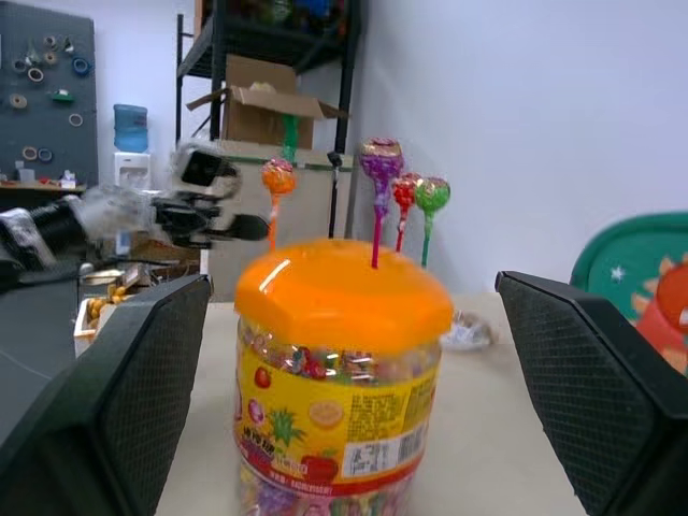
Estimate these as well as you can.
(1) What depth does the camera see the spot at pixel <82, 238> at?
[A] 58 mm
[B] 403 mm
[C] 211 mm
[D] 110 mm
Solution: B
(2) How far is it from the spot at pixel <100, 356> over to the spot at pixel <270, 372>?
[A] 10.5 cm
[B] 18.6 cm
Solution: B
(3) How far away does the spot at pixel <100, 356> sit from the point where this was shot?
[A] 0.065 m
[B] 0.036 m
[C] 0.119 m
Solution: A
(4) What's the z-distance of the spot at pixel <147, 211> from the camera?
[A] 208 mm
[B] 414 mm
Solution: B
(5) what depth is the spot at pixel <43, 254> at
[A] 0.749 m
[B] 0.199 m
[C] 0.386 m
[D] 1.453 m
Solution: C
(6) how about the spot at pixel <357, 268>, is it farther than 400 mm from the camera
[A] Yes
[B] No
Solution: B
